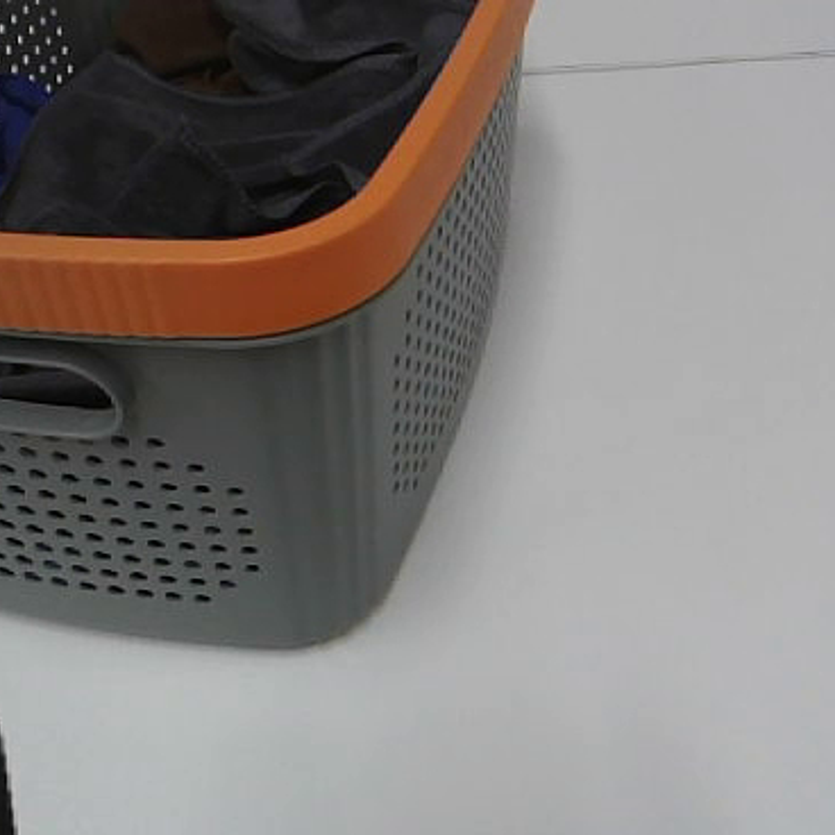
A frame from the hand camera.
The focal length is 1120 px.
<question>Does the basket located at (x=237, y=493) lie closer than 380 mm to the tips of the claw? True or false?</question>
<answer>true</answer>
